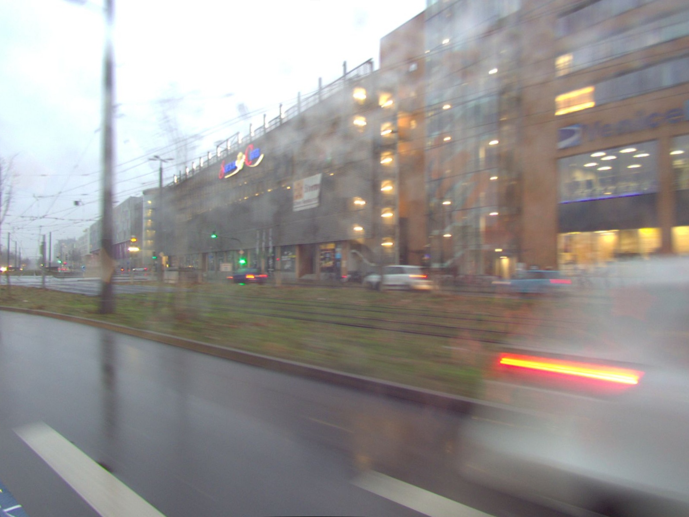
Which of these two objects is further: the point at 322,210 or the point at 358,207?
the point at 322,210

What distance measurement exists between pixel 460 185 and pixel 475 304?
24805 millimetres

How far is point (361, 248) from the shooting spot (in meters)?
48.7

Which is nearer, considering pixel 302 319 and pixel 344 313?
pixel 302 319

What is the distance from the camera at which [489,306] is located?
16.9 m

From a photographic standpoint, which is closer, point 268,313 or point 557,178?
point 268,313

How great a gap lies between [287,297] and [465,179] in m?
24.1

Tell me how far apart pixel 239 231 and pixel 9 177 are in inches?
2327

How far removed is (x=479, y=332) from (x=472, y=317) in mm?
3482

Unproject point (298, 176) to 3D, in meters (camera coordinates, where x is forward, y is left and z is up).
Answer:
(59.41, 6.49, 11.02)

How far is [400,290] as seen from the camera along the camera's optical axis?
23476 millimetres

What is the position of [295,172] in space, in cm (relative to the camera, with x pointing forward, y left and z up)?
(6397, 735, 1245)

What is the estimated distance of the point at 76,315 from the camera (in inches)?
458

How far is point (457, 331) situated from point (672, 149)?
1165 inches

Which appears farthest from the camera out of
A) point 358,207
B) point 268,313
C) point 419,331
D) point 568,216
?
point 358,207

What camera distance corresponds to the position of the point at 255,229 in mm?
69073

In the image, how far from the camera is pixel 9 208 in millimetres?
17157

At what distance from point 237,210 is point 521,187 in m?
51.2

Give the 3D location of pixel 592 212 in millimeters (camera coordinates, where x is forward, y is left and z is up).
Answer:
(34668, -19233, 3505)

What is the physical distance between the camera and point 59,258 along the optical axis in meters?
63.4

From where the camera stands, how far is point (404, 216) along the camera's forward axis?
5036 centimetres

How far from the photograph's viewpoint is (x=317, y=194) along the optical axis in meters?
54.0

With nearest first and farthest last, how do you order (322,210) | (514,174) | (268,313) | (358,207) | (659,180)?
(268,313), (659,180), (514,174), (358,207), (322,210)
